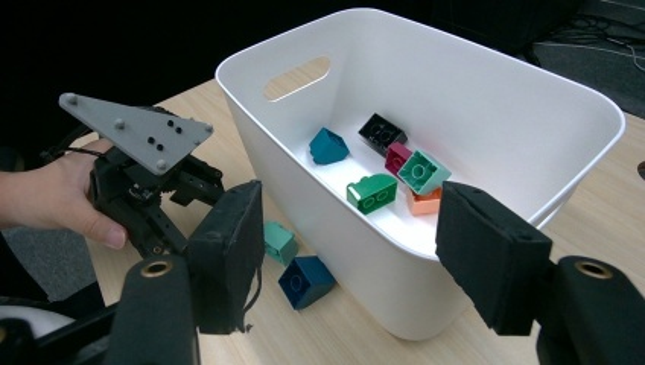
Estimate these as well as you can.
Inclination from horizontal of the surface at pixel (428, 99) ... 87°
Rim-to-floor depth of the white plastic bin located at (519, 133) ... 14.2 cm
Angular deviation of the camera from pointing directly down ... 42°
